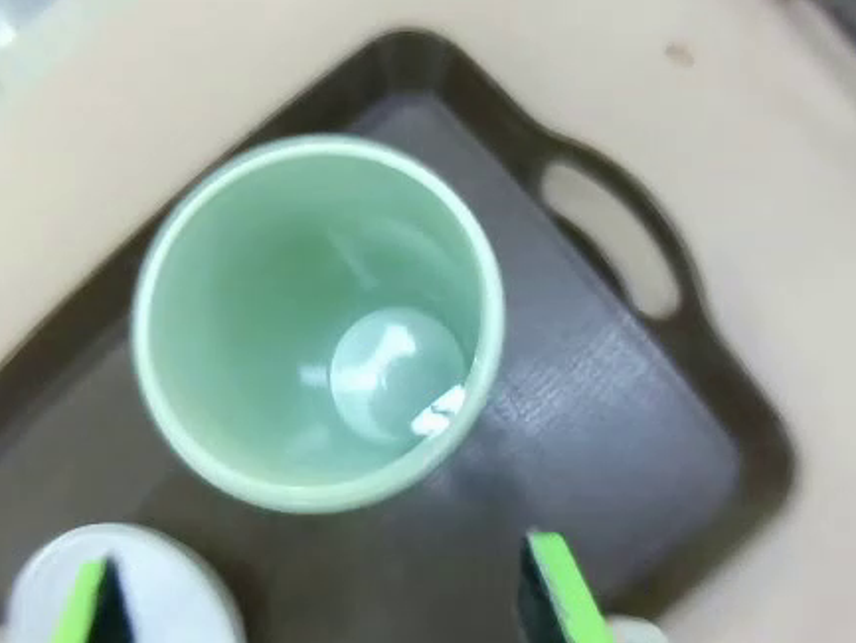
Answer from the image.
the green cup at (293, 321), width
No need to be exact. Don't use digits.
nine centimetres
